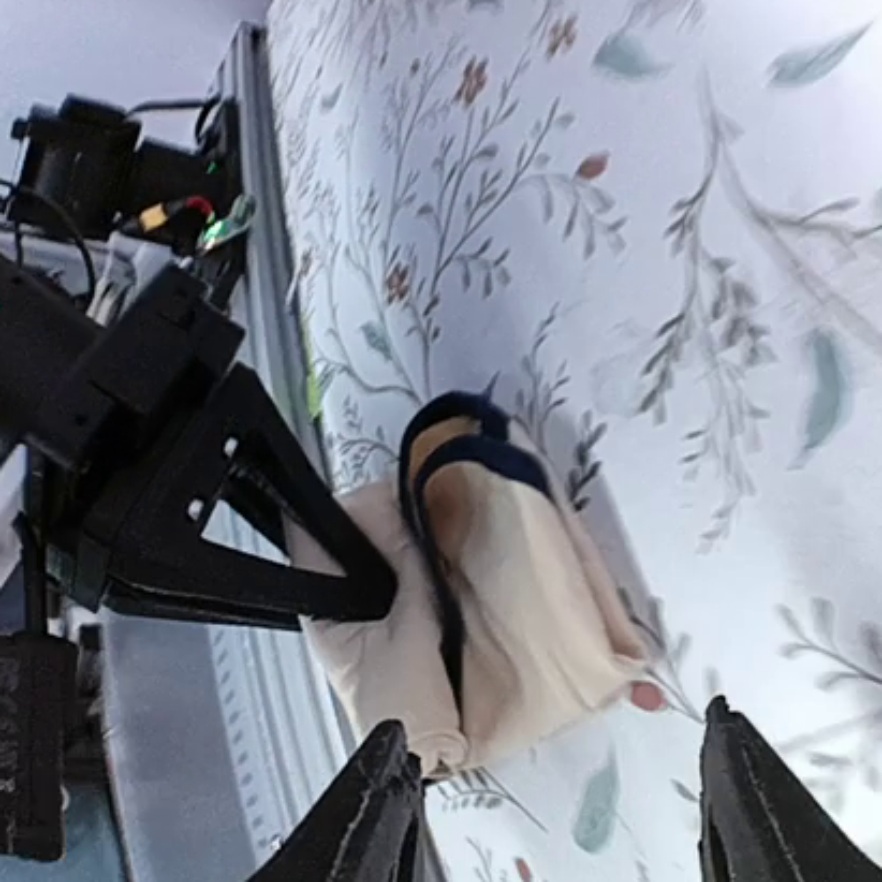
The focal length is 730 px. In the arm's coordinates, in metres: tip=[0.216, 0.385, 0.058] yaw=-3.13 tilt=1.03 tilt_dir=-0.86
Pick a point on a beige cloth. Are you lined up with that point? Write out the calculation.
Beige cloth: pixel (554, 642)
Where the gripper would land if lowered straight down: (763, 691)
Gap right in the image ≈ -0.048 m
Gap up in the image ≈ 0.010 m
Image right, in the arm's axes = (cos(yaw), sin(yaw)) = (cos(-3.13), sin(-3.13)) = (-1.000, -0.012)
Image up, in the arm's axes = (-sin(yaw), cos(yaw)) = (0.012, -1.000)
Move = gap right × image right + gap up × image up = -0.048 × (-1.000, -0.012) + 0.010 × (0.012, -1.000) = (0.048, -0.009) m
Target = tip + move = (0.216, 0.385) + (0.048, -0.009) = (0.264, 0.376) m
Length of the move = √(0.048² + (-0.009)²) = 0.049 m
Lined up (within 0.02 m)? 0.049 ≥ 0.02, so no
